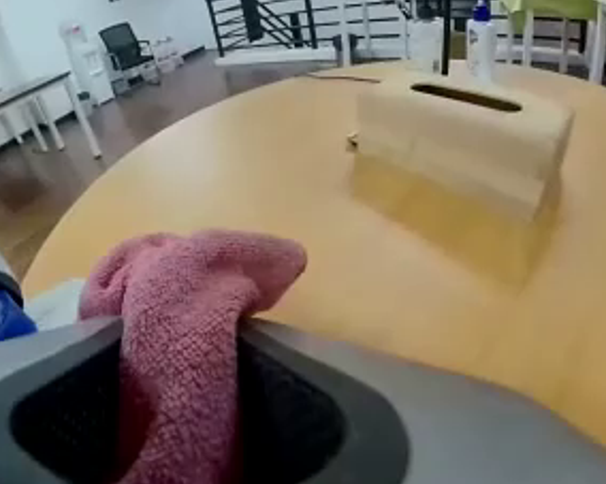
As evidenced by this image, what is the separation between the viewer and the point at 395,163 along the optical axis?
39.6cm

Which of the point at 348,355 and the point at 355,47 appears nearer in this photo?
the point at 348,355

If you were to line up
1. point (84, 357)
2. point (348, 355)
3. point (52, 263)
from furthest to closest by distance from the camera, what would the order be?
1. point (52, 263)
2. point (348, 355)
3. point (84, 357)

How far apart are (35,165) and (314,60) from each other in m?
2.894

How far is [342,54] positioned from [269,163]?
2799mm

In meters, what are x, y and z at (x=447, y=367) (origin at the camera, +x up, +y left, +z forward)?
(-0.088, -0.101, 0.234)

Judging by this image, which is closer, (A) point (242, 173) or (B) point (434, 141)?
(B) point (434, 141)

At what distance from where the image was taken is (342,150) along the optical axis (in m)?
0.445

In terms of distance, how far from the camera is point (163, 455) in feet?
0.254

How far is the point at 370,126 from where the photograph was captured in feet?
1.318

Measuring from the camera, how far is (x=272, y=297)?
12.2 cm

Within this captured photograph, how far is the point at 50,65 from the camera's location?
2.357 metres

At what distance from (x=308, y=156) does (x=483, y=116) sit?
8.68 inches

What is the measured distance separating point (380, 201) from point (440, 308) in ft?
0.448

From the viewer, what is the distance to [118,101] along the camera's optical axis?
10.070 feet

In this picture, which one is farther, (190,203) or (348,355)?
(190,203)

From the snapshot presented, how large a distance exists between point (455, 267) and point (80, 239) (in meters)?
0.413

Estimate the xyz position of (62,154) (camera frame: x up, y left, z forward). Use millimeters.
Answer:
(678, 2010, 2163)

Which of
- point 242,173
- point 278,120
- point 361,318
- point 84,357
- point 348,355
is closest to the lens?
point 84,357

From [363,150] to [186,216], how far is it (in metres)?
0.243

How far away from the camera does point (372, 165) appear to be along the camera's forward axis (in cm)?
41.1

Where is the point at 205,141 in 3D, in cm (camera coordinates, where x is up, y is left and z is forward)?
(16.8, 15.9, 51.3)

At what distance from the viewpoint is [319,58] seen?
2.948 metres
